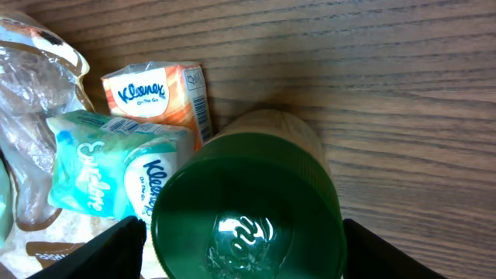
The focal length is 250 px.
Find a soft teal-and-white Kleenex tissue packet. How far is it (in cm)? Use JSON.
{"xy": [119, 158], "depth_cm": 11.3}
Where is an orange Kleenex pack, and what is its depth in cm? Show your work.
Pixel: (156, 91)
Edges: (111, 114), (206, 100)
Apparent span = √((206 - 111)² + (114 - 100)²) = 96 px
True span ≈ 5.5 cm
Distance = focal length × true span / apparent span = 250 × 5.5 / 96 = 14.3 cm
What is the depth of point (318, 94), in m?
0.145
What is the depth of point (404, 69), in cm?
13.3
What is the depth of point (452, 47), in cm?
12.6
